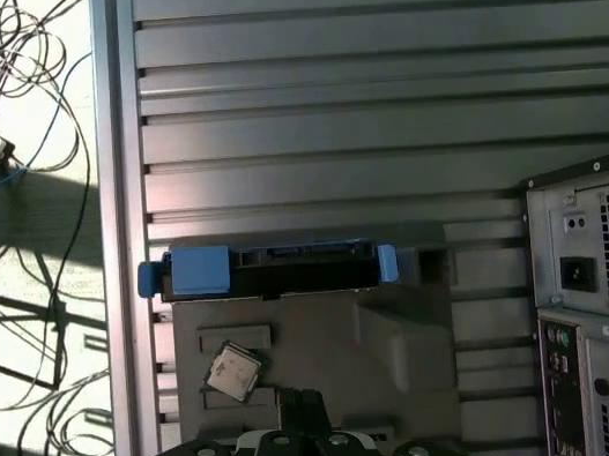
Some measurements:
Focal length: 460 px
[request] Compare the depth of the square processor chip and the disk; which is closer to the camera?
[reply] the disk
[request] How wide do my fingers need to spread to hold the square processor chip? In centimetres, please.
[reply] about 3.6cm
